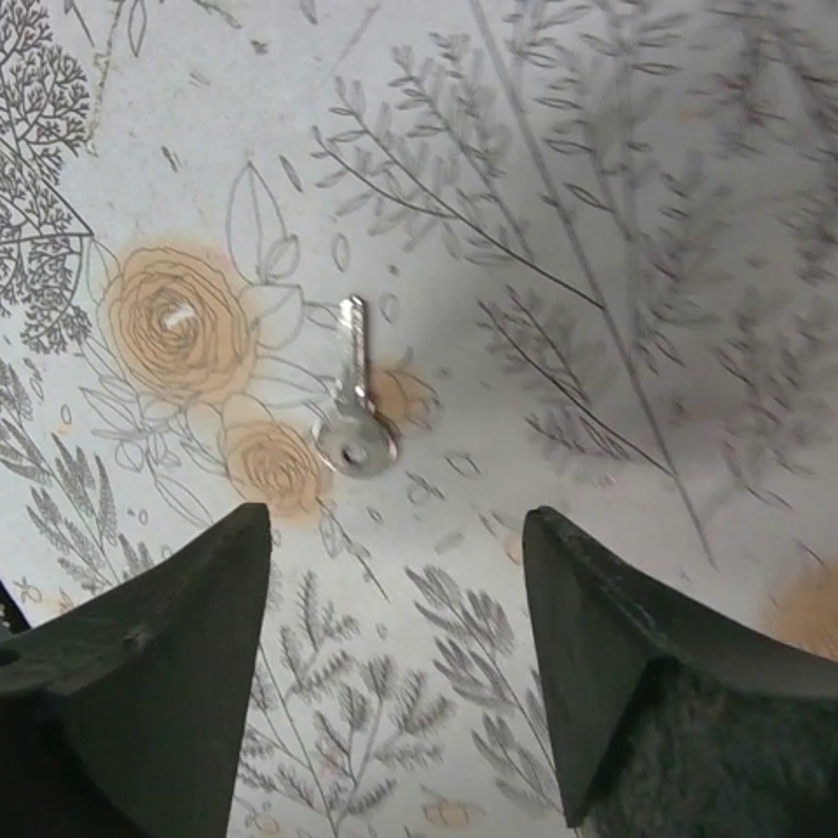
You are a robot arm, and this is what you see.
Q: how far are the fingertips from the small key?
a. 35 mm
b. 71 mm
c. 17 mm
d. 144 mm
a
